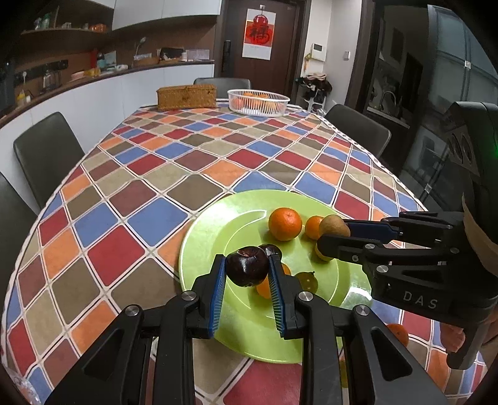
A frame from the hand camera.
Input: Would the lens need a longer focus distance for the dark plum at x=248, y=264 than for the orange at x=284, y=221?
Output: no
Input: If a sonar at the camera pinged, whose echo would come back last, the orange at x=284, y=221 or the dark plum?
Output: the orange
